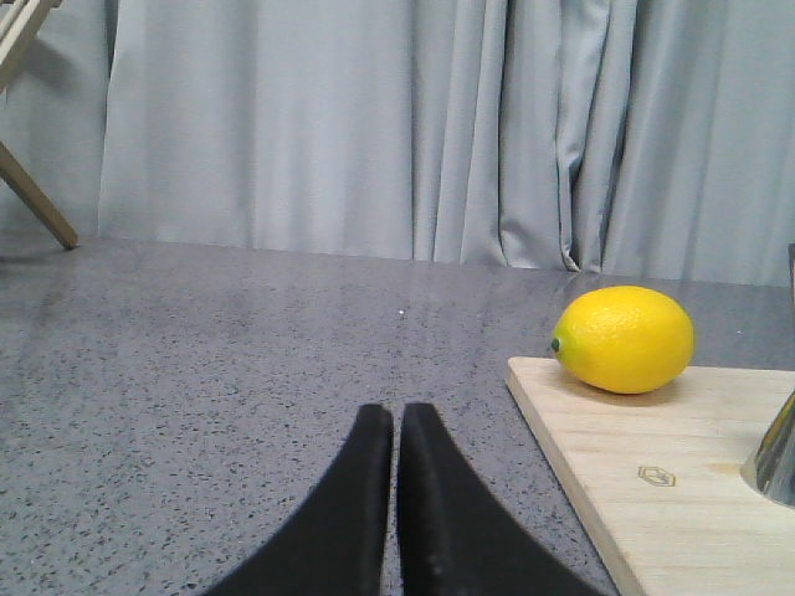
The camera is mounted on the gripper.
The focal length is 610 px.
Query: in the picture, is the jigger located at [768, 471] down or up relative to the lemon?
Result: down
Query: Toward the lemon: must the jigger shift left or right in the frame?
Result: left
